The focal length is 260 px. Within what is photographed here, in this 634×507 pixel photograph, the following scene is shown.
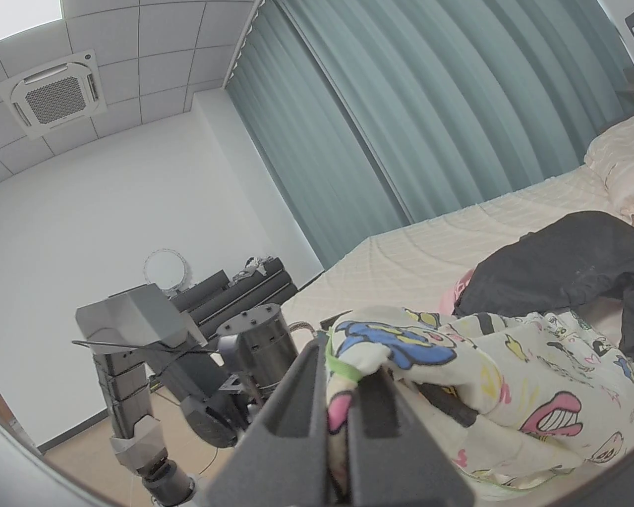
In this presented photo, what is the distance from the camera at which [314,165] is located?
2429 mm

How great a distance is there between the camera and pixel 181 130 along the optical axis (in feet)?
9.812

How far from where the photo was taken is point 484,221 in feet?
3.150

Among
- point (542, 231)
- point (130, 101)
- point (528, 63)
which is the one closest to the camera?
point (542, 231)

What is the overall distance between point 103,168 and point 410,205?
3.449m

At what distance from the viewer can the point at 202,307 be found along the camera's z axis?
260.5 centimetres

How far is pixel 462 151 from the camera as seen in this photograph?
1.349 metres

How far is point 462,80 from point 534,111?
1.448ft

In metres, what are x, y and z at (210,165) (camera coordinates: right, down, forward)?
(-1.431, -1.125, 3.145)

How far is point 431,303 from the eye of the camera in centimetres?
71.8

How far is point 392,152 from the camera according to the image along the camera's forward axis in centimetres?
172.3

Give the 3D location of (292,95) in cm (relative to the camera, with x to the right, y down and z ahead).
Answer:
(-25.2, -148.7, 214.8)

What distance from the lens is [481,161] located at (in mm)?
1298

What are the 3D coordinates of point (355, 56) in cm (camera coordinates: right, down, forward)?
(26.8, -139.2, 148.2)

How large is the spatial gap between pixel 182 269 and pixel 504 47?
136.55 inches

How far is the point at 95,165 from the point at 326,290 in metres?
3.193

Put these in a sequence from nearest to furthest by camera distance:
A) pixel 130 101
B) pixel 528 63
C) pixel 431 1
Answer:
1. pixel 528 63
2. pixel 431 1
3. pixel 130 101

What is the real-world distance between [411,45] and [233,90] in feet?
8.347

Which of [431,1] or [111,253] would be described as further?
[111,253]

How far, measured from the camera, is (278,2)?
1.625m

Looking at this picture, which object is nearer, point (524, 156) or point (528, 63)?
point (528, 63)

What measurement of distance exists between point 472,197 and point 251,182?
8.008 feet
